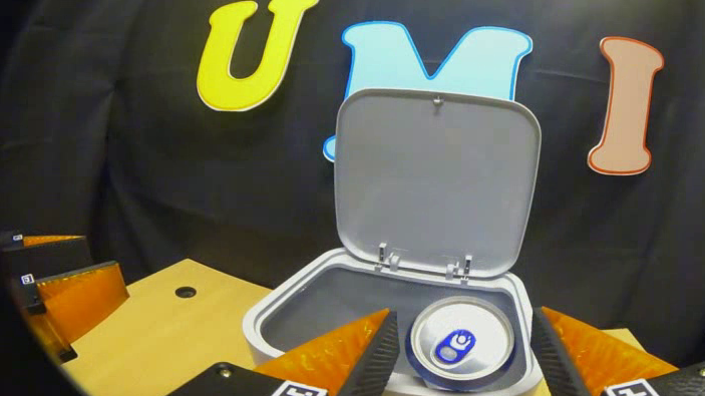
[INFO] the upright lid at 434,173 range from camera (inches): 11.1
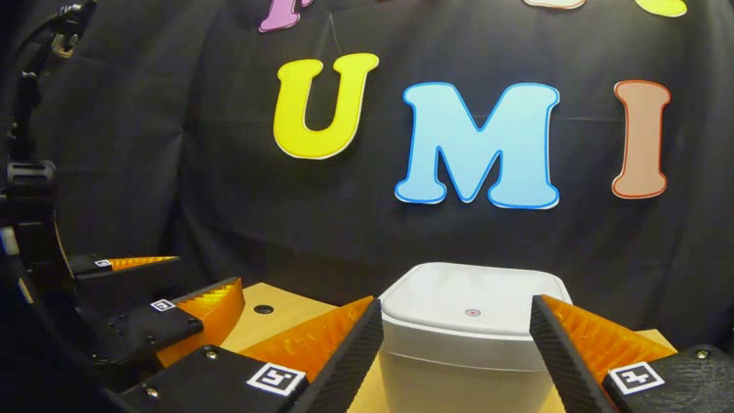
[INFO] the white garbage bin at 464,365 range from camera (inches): 9.1
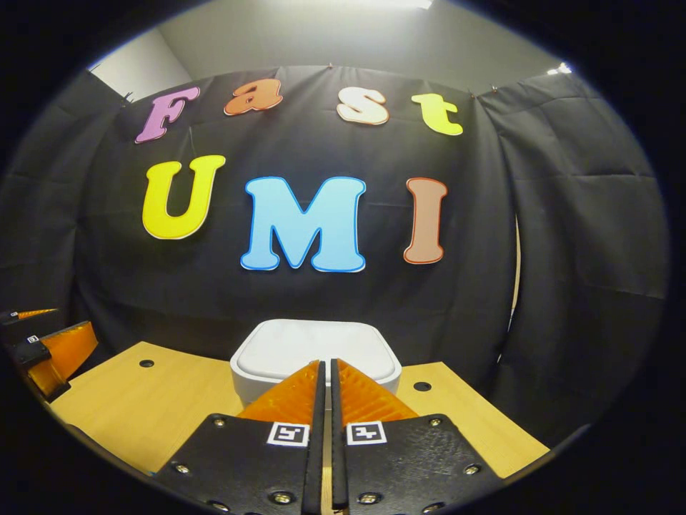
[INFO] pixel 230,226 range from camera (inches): 22.0
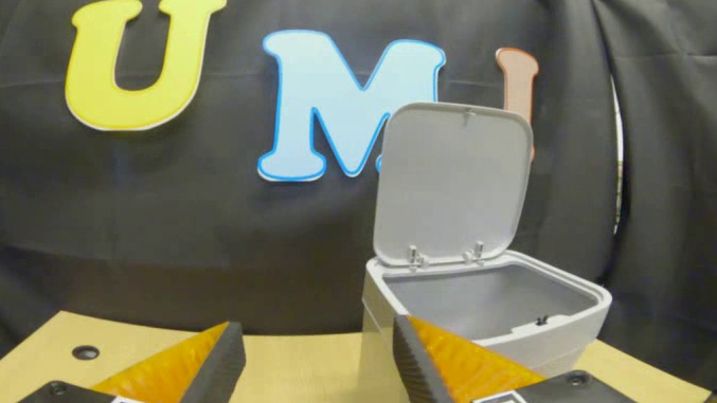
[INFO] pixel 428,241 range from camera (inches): 17.6
